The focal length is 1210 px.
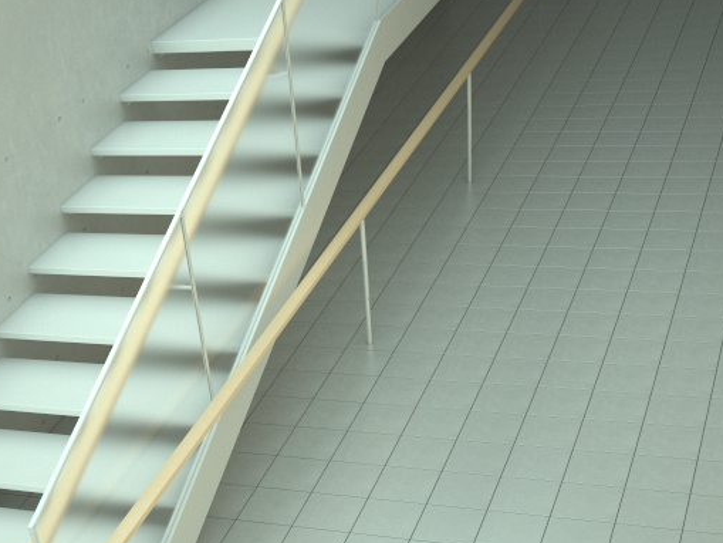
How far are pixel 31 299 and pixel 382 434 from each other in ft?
7.18

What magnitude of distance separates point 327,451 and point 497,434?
962 millimetres

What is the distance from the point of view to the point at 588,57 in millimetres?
13010

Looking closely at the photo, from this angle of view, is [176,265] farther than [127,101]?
No

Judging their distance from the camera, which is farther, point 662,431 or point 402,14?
point 402,14

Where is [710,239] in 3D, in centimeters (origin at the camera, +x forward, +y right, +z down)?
(905, 238, -16)

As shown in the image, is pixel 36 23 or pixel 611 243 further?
pixel 611 243

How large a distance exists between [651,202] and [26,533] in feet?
18.5

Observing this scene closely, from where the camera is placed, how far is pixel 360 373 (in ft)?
25.5

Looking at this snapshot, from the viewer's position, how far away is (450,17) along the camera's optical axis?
14817 mm

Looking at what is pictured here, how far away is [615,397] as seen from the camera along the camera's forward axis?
725 cm

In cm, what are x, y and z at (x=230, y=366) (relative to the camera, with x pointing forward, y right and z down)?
(626, -65, 45)

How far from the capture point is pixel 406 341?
26.6 feet

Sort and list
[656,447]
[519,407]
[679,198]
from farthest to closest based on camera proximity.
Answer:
[679,198] > [519,407] > [656,447]

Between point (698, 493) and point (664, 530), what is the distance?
37 cm

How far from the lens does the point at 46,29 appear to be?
7529mm

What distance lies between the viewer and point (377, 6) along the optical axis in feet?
27.1

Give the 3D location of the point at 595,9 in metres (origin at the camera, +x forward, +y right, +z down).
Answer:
(14.45, 2.39, -2.52)

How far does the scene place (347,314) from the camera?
8.54m

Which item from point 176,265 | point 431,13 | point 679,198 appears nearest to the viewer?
point 176,265

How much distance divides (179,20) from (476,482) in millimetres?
4203

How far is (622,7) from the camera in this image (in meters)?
14.4

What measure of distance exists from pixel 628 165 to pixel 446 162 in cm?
146
